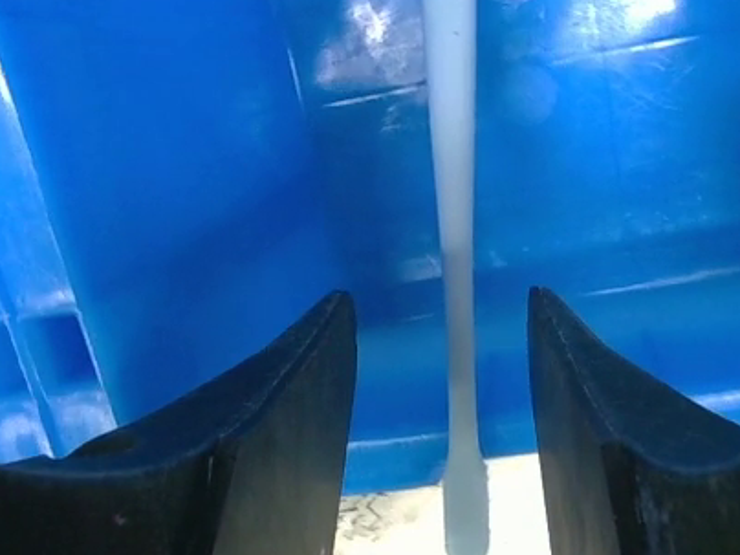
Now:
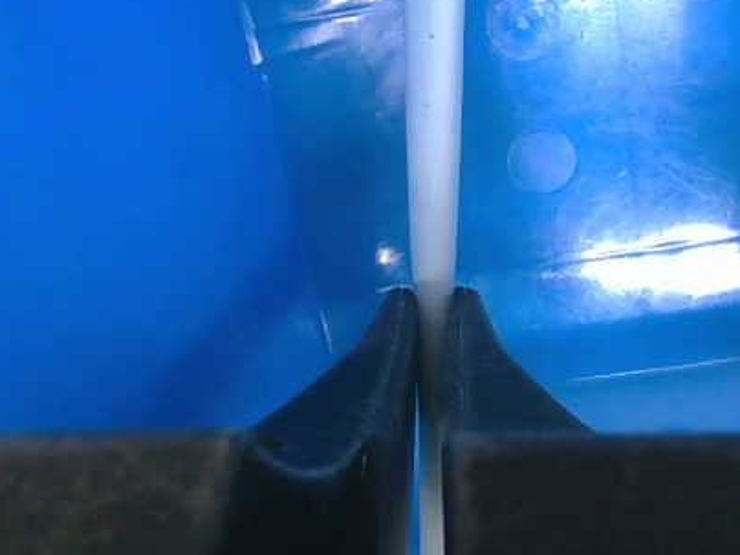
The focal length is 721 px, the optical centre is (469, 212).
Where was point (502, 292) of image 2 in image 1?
[499, 217]
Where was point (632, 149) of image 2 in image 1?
[607, 82]
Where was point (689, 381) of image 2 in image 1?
[667, 295]
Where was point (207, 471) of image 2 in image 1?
on the gripper
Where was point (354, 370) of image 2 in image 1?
on the gripper
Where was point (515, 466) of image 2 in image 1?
on the gripper
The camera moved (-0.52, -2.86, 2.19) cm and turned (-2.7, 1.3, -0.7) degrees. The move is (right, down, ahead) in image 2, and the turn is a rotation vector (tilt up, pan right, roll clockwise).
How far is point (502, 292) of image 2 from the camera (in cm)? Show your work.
Same point in image 1: (499, 217)
Lens distortion: small
With the camera's turn undone = (499, 217) rotated by (2.7, -1.3, 0.7) degrees = (483, 183)
Disparity in y = 183 - 292 = -109 px
Pixels from centre = 183 - 212 = -29 px
Depth = (focal length * move down - pixels from centre * move ahead) / disparity = (721 * (-2.86) - (-29) * 2.19) / (-109) = (-2062.06 - (-63.51)) / (-109) = -1998.55 / (-109) = 18.3 cm
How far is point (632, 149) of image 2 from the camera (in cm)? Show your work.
Same point in image 1: (607, 82)
Lens distortion: small
With the camera's turn undone = (607, 82) rotated by (2.7, -1.3, 0.7) degrees = (593, 49)
Disparity in y = 49 - 149 = -100 px
Pixels from centre = 49 - 212 = -163 px
Depth = (focal length * move down - pixels from centre * move ahead) / disparity = (721 * (-2.86) - (-163) * 2.19) / (-100) = (-2062.06 - (-356.97)) / (-100) = -1705.09 / (-100) = 17.1 cm
